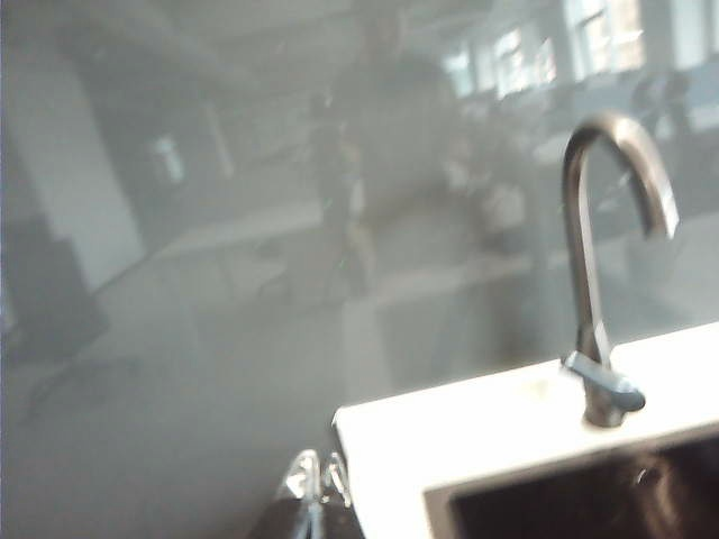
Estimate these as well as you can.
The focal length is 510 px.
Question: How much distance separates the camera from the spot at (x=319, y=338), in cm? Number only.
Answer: 67.3

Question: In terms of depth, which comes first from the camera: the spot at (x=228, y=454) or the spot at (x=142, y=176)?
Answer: spot at (x=142, y=176)

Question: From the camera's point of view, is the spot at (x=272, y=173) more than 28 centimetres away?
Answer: Yes.

